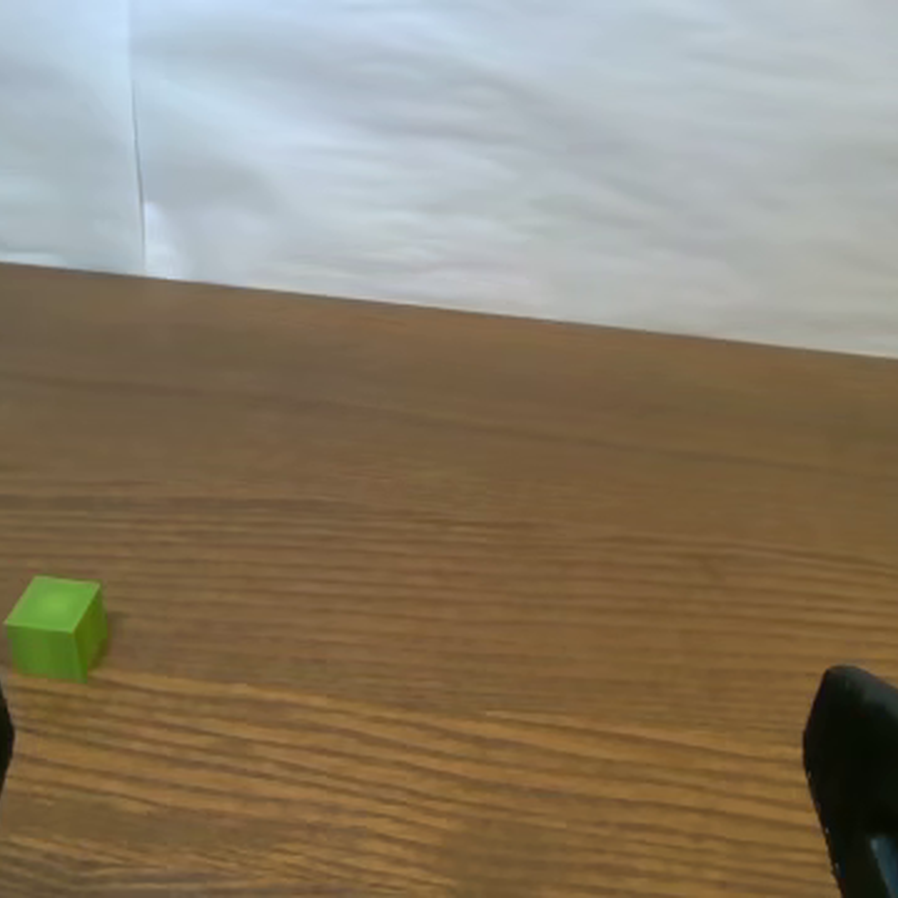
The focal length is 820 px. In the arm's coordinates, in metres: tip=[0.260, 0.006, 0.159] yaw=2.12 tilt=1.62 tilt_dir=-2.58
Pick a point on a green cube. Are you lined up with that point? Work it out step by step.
Green cube: at (58, 624)
Spot straight below the gripper: below the image
Gap right in the image ~ -0.126 m
Gap up in the image ~ 0.141 m
Image right, in the arm's axes = (cos(yaw), sin(yaw)) = (cos(2.12), sin(2.12)) = (-0.522, 0.853)
Image up, in the arm's axes = (-sin(yaw), cos(yaw)) = (-0.853, -0.522)
Move = gap right * image right + gap up * image up = -0.126 * (-0.522, 0.853) + 0.141 * (-0.853, -0.522) = (-0.055, -0.181) m
Target = tip + move = (0.260, 0.006) + (-0.055, -0.181) = (0.205, -0.175) m
Length of the move = sqrt((-0.055)**2 + (-0.181)**2) = 0.189 m
Lined up (within 0.02 m)? 0.189 >= 0.02, so no
